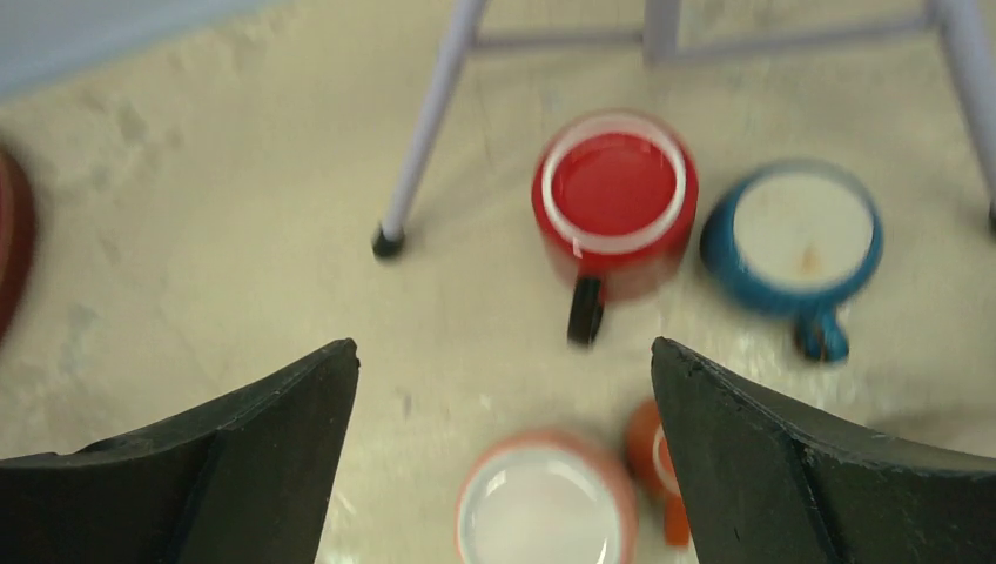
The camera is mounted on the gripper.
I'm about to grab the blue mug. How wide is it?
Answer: 7.6 centimetres.
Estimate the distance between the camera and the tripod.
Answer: 19.8 centimetres.
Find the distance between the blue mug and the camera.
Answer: 24.8 centimetres.
